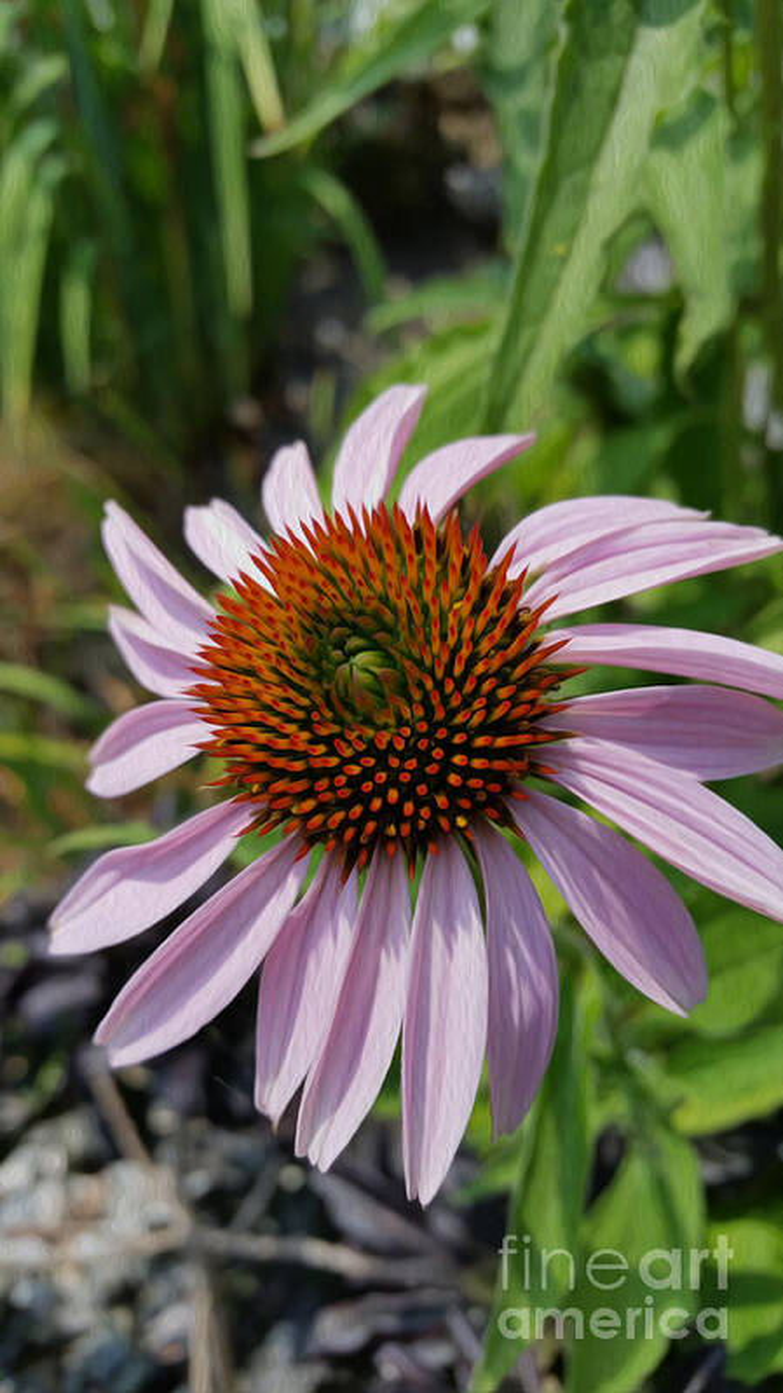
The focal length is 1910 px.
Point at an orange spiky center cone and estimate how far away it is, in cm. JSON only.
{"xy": [377, 684], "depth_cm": 18.4}
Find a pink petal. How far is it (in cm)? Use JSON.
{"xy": [442, 1020], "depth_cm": 17.1}
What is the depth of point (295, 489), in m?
0.200
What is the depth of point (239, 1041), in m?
0.262
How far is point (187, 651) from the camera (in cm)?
19.5
